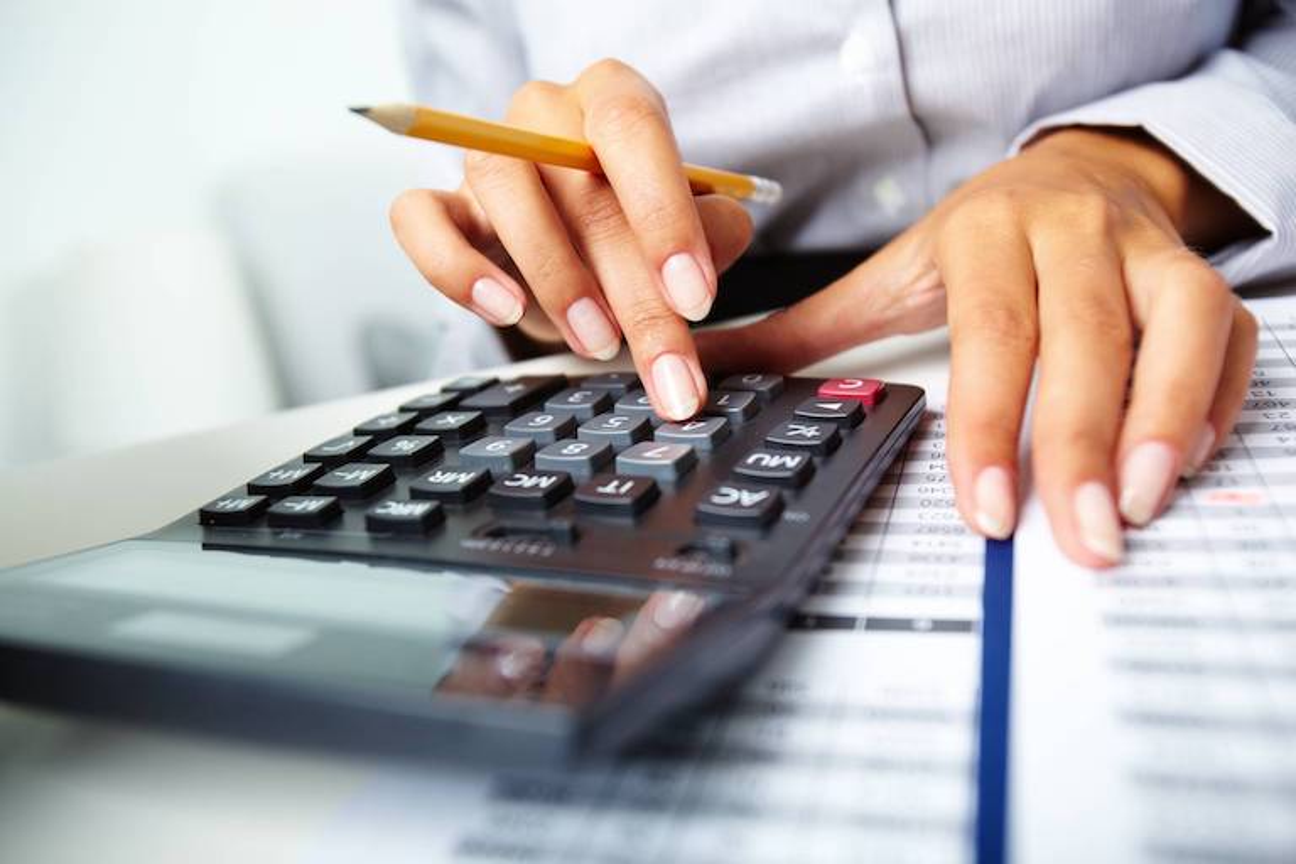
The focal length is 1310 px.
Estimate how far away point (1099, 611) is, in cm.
29.8
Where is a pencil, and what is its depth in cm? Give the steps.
Pixel: (547, 149)
Edge pixels: (351, 108), (780, 196)
Span in pixels = sqrt((780 - 351)^2 + (196 - 108)^2) = 438 px
Physical span ≈ 13.5 cm
Depth = focal length * physical span / span in pixels = 1310 * 13.5 / 438 = 40.4 cm
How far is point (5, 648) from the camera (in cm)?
28.8
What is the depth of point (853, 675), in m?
0.289
